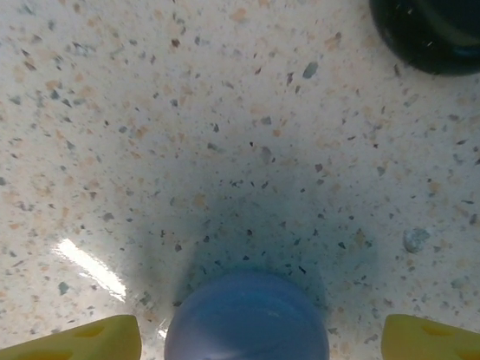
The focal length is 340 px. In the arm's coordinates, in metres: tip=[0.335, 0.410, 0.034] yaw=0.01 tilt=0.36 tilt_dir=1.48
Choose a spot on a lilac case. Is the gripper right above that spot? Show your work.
Lilac case: pixel (247, 341)
Spot straight below the gripper: (260, 329)
Offset right in the picture ≈ -0.004 m
Offset up in the picture ≈ -0.003 m
Picture right, in the arm's axes = (cos(yaw), sin(yaw)) = (cos(0.01), sin(0.01)) = (1.000, 0.010)
Picture up, in the arm's axes = (-sin(yaw), cos(yaw)) = (-0.010, 1.000)
Move = offset right × picture right + offset up × picture up = -0.004 × (1.000, 0.010) + (-0.003) × (-0.010, 1.000) = (-0.004, -0.003) m
Target = tip + move = (0.335, 0.410) + (-0.004, -0.003) = (0.331, 0.407) m
Length of the move = √((-0.004)² + (-0.003)²) = 0.005 m
Lined up (within 0.02 m)? 0.005 < 0.02, so yes
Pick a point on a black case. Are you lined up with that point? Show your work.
Black case: pixel (449, 29)
Spot straight below the gripper: (260, 329)
Offset right in the picture ≈ 0.049 m
Offset up in the picture ≈ 0.079 m
Picture right, in the arm's axes = (cos(yaw), sin(yaw)) = (cos(0.01), sin(0.01)) = (1.000, 0.010)
Picture up, in the arm's axes = (-sin(yaw), cos(yaw)) = (-0.010, 1.000)
Move = offset right × picture right + offset up × picture up = 0.049 × (1.000, 0.010) + 0.079 × (-0.010, 1.000) = (0.048, 0.079) m
Target = tip + move = (0.335, 0.410) + (0.048, 0.079) = (0.383, 0.489) m
Length of the move = √(0.048² + 0.079²) = 0.092 m
Lined up (within 0.02 m)? 0.092 ≥ 0.02, so no
